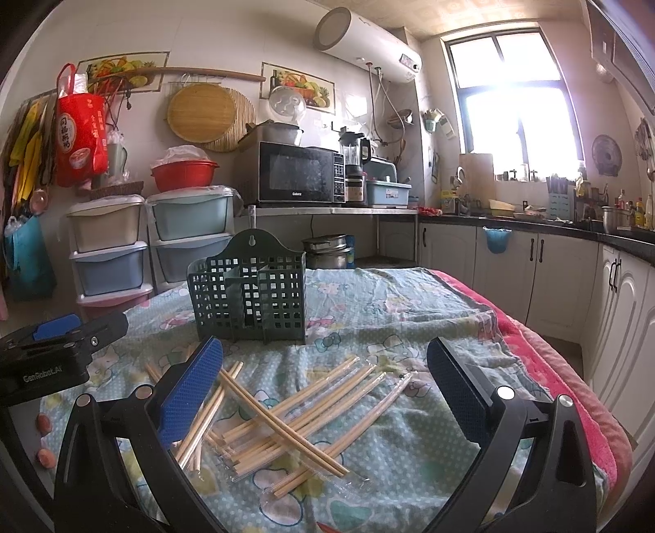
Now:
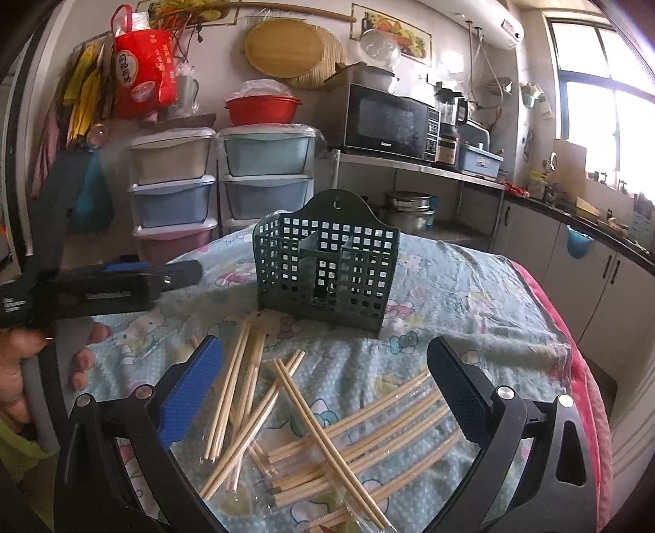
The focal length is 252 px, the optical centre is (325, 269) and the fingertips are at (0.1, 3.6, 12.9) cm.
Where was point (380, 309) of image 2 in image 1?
[301, 317]
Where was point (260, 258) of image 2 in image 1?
[194, 294]
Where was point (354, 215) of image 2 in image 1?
[267, 248]
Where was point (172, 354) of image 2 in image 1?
[130, 379]
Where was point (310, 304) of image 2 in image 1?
[243, 327]
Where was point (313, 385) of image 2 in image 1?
[253, 382]
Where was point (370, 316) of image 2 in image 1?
[293, 326]
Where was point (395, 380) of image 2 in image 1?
[325, 368]
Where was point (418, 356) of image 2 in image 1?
[343, 349]
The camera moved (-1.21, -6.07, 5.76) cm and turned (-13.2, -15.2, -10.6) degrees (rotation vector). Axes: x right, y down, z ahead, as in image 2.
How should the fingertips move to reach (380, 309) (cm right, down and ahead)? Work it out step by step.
Same point in image 1: (301, 317)
Lens distortion: small
Without the rotation = (301, 317) rotated by (13.2, 15.2, 10.6) degrees = (365, 260)
Shift in y = 260 - 309 = -49 px
Pixels from centre = 260 - 269 = -9 px
Depth = (focal length * move down - pixels from centre * move ahead) / shift = (252 * (-6.07) - (-9) * 5.76) / (-49) = (-1529.64 - (-51.84)) / (-49) = -1477.8 / (-49) = 30.2 cm
Right of the camera: about 6.9 cm
Down from the camera: about 4.9 cm
From the fingertips = (right, down, depth) - fingertips = (6.9, 4.9, 30.2) - (0.1, 3.6, 12.9) = (6.8, 1.3, 17.3) cm
Would the fingertips close on that exact spot? no
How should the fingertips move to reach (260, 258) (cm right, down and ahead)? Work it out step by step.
Same point in image 1: (194, 294)
Lens distortion: large, but it mostly cancels out here
Without the rotation = (194, 294) rotated by (13.2, 15.2, 10.6) degrees = (272, 219)
Shift in y = 219 - 258 = -39 px
Pixels from centre = 219 - 269 = -50 px
Depth = (focal length * move down - pixels from centre * move ahead) / shift = (252 * (-6.07) - (-50) * 5.76) / (-39) = (-1529.64 - (-288)) / (-39) = -1241.64 / (-39) = 31.8 cm
Right of the camera: about -8.4 cm
Down from the camera: about -1.4 cm
From the fingertips = (right, down, depth) - fingertips = (-8.4, -1.4, 31.8) - (0.1, 3.6, 12.9) = (-8.5, -5.0, 18.9) cm
Would the fingertips close on that exact spot? no
